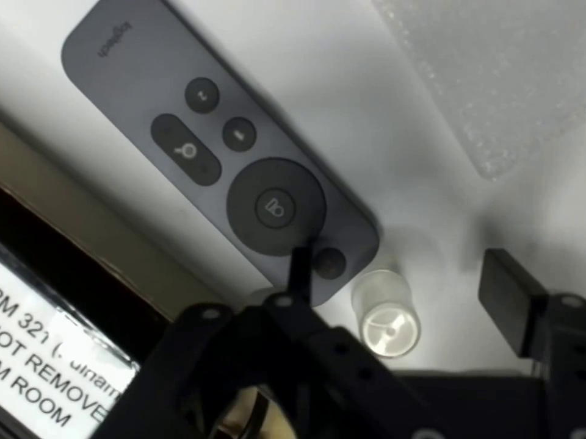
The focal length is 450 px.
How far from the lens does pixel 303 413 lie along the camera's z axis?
0.342 ft

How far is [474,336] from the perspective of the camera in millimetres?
185

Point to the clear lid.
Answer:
(386,311)

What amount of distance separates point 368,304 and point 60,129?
0.451ft

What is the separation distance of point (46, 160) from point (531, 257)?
0.196 metres

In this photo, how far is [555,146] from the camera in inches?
6.55

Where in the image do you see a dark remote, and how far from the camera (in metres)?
(195, 122), 0.171 metres

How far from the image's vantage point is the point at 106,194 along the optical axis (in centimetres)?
18.3

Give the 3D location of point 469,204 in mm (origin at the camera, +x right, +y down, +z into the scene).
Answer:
(69, -6, 173)

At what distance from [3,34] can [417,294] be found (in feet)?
0.624

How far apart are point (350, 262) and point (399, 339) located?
0.119ft

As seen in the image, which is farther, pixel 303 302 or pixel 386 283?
pixel 386 283

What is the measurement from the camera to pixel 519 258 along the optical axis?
176 mm

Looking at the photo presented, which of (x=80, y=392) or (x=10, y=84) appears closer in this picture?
(x=80, y=392)

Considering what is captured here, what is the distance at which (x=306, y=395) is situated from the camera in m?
0.102

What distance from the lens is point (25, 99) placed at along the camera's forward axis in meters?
0.179

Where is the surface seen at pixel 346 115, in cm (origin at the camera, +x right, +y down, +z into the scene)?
(2.0, -4.0, 17.0)

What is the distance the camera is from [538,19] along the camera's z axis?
15.5cm
